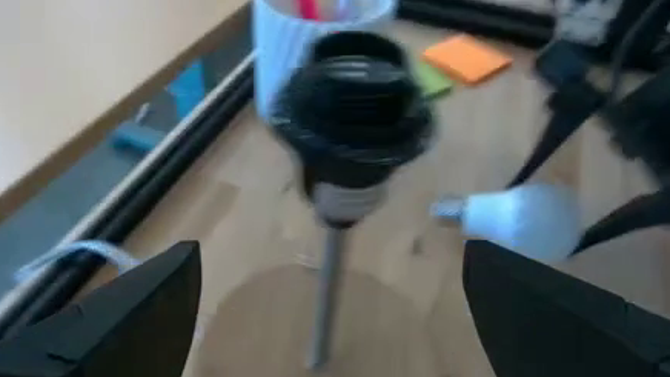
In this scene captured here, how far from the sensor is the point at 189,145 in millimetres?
425

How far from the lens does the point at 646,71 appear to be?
603mm

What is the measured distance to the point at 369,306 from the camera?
30.9 centimetres

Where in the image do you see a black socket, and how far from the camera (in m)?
(355,96), 0.141 m

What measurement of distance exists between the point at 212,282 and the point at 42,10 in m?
0.548

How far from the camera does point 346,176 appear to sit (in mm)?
156

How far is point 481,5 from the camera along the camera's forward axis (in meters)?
0.668

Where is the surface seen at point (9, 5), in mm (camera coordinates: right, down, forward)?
(-462, -260, 660)

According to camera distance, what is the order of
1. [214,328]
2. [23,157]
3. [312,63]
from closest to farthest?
[312,63] < [214,328] < [23,157]

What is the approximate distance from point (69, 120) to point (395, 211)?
1.131ft

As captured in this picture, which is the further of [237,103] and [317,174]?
[237,103]

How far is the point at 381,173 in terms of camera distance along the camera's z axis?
0.157 m

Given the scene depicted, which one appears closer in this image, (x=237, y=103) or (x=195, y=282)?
(x=195, y=282)

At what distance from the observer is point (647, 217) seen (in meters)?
0.347

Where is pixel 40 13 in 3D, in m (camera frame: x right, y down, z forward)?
(-0.411, -0.244, 0.652)

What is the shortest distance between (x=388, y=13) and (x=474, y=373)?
273mm

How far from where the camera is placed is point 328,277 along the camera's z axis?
0.743 ft

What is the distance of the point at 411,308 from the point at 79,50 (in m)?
0.523
